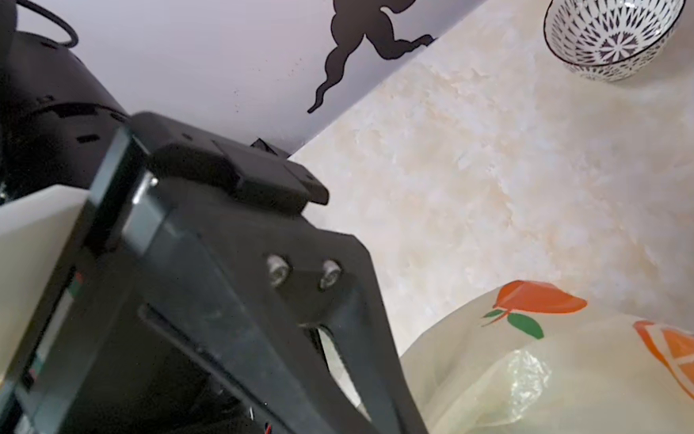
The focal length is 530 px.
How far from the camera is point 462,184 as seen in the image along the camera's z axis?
0.531 meters

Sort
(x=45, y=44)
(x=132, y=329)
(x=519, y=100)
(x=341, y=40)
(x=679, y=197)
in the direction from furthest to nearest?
(x=341, y=40), (x=519, y=100), (x=679, y=197), (x=45, y=44), (x=132, y=329)

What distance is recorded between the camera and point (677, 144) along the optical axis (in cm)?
42.5

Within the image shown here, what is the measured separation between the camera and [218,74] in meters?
0.687

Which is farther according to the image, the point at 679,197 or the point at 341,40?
the point at 341,40

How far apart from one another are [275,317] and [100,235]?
48 millimetres

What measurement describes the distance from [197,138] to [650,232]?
0.390m

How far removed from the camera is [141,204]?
4.83 inches

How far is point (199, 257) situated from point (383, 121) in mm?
539

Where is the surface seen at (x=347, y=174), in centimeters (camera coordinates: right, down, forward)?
(0.4, -4.3, 63.2)

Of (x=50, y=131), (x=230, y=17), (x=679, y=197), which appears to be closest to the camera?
(x=50, y=131)

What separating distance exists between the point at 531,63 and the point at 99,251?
0.510 m

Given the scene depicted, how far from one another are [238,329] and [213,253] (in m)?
0.016

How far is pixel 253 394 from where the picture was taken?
11.0 cm

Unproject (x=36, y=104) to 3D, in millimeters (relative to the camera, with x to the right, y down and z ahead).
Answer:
(-92, -30, 177)

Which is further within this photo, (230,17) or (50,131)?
(230,17)

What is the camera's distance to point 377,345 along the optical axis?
5.34 inches

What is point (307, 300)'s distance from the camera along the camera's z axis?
142 mm

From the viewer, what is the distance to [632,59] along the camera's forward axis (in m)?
0.422

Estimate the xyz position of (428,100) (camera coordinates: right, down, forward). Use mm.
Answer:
(94, -120, 610)

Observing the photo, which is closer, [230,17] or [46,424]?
[46,424]

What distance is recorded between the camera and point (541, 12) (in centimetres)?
57.1

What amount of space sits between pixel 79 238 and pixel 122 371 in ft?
0.100
